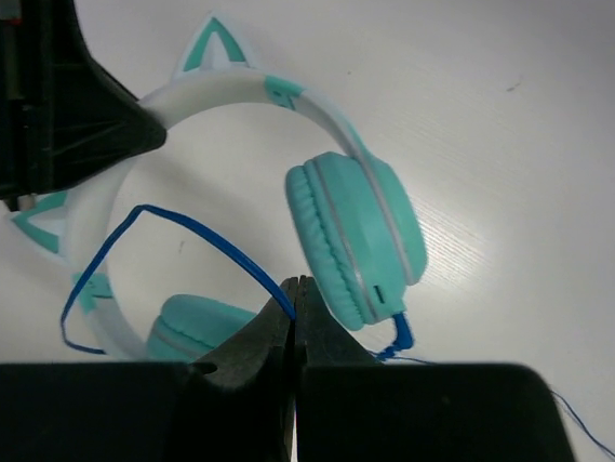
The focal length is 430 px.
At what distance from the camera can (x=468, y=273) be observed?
0.431 metres

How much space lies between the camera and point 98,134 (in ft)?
0.701

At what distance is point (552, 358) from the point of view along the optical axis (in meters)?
0.431

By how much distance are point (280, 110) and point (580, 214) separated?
0.338 metres

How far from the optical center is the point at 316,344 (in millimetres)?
87

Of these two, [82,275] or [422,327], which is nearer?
[82,275]

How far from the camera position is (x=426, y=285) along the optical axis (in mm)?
425

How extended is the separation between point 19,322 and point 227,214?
0.678ft

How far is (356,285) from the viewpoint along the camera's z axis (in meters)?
0.169

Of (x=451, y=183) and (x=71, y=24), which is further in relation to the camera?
(x=451, y=183)

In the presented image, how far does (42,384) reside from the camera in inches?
1.30

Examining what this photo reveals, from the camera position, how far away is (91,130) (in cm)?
20.8

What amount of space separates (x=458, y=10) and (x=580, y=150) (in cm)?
20.4

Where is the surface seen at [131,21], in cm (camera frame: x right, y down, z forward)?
(-17.3, -20.6, 42.0)

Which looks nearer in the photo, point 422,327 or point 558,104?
point 422,327

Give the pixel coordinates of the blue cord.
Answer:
(182, 219)

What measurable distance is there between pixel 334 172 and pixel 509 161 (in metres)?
0.341

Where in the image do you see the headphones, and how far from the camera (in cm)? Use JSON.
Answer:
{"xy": [356, 239], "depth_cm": 17.0}

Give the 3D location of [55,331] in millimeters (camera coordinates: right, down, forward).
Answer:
(-226, 90, 383)
